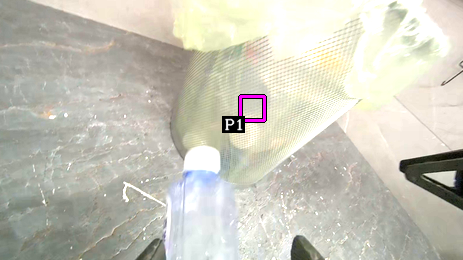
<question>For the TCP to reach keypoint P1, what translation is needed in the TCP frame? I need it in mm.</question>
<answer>30 mm right, then 12 mm up, then 164 mm forward</answer>
